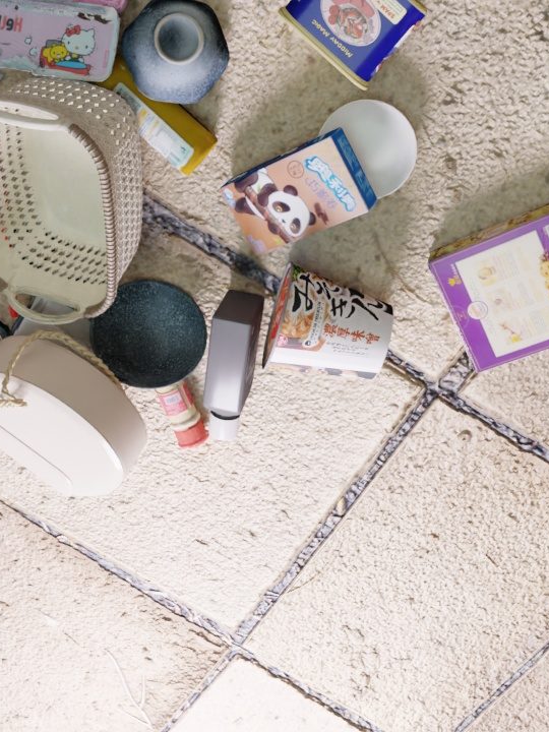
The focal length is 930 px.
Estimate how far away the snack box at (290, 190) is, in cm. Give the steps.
Opposite edges: (238, 224), (361, 165)
True span: about 14.5 cm
Apparent span = sqrt((361 - 238)^2 + (224 - 165)^2) = 136 px
Distance = focal length * true span / apparent span = 930 * 14.5 / 136 = 99.2 cm
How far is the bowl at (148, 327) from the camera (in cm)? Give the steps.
Opposite edges: (90, 334), (207, 334)
True span: about 13.9 cm
Apparent span = 207 - 90 = 117 px
Distance = focal length * true span / apparent span = 930 * 13.9 / 117 = 110.5 cm
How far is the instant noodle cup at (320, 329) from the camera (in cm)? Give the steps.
Opposite edges: (272, 314), (389, 343)
True span: about 13.4 cm
Apparent span = sqrt((389 - 272)^2 + (343 - 314)^2) = 121 px
Distance = focal length * true span / apparent span = 930 * 13.4 / 121 = 103.0 cm
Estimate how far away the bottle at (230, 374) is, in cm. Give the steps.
Opposite edges: (240, 291), (221, 440)
True span: about 17.6 cm
Apparent span = sqrt((240 - 221)^2 + (440 - 291)^2) = 150 px
Distance = focal length * true span / apparent span = 930 * 17.6 / 150 = 109.1 cm
